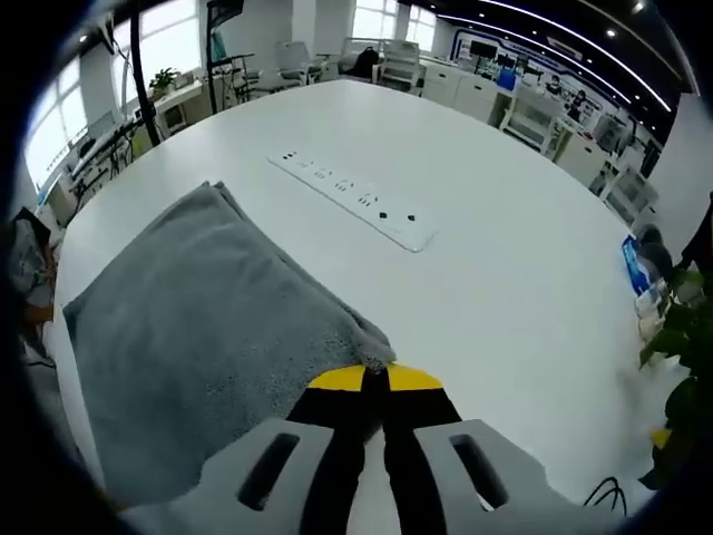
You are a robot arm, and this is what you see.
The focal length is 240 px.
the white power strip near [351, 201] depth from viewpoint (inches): 11.3
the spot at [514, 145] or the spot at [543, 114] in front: spot at [514, 145]
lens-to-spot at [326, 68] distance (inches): 83.4
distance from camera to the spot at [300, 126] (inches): 16.8
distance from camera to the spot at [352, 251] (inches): 9.5
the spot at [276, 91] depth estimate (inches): 84.0
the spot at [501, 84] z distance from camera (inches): 76.0
